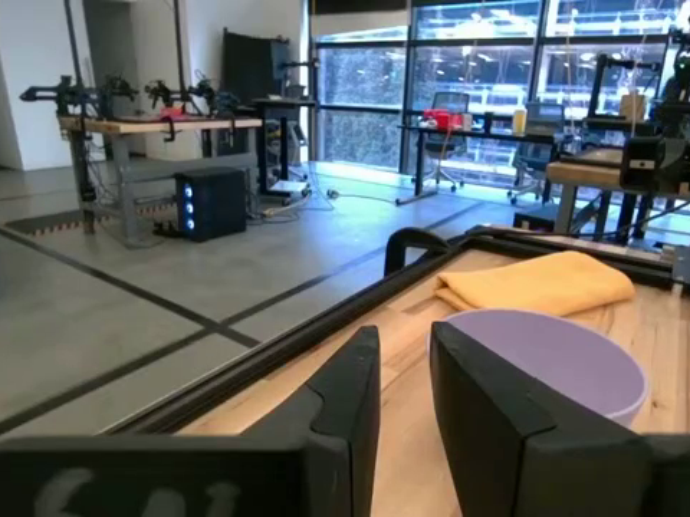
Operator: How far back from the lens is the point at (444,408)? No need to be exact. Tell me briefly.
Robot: 0.1 m.
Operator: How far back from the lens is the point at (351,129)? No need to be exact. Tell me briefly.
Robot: 5.4 m.
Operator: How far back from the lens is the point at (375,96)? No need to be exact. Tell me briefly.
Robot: 5.2 m.
